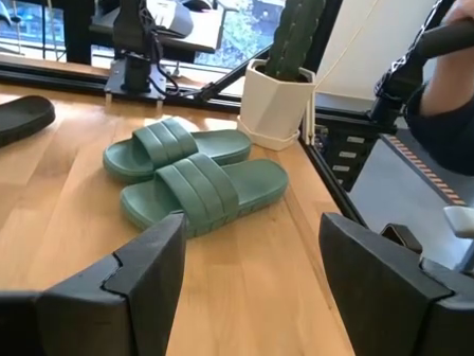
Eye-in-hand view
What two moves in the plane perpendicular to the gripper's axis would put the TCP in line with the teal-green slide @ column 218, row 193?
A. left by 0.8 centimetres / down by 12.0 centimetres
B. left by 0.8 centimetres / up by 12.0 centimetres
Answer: A
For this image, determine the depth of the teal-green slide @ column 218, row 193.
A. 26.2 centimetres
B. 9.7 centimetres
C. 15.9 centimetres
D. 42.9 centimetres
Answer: D
